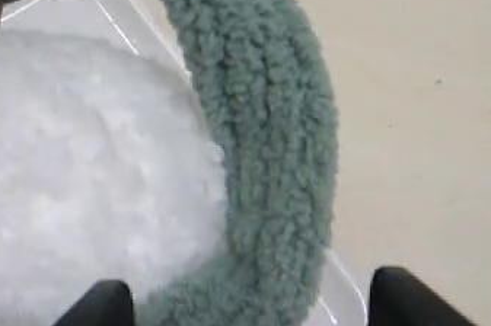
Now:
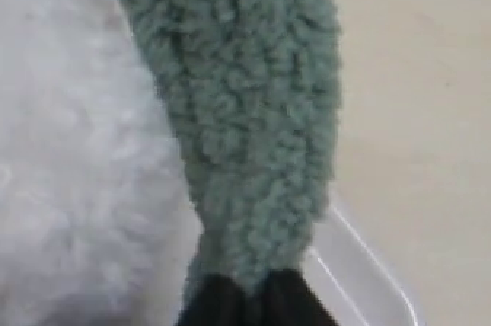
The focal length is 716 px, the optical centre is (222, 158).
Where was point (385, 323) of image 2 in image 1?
[344, 312]
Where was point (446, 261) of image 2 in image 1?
[384, 263]
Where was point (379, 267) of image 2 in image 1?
[334, 268]
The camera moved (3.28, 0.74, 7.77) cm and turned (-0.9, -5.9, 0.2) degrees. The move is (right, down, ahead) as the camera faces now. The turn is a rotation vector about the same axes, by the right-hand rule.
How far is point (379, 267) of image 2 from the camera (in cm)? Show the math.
In image 1: (334, 268)
Lens distortion: small
Corrected for the turn = (334, 268) rotated by (0.9, 5.9, -0.2) degrees = (411, 258)
Disparity in x = 411 - 379 = 32 px
Pixels from centre = 411 - 222 = 189 px
Depth = (focal length × move right - pixels from centre × move ahead) / disparity = (716 × 3.28 - 189 × 7.77) / 32 = (2348.48 - 1468.53) / 32 = 879.95 / 32 = 27.5 cm
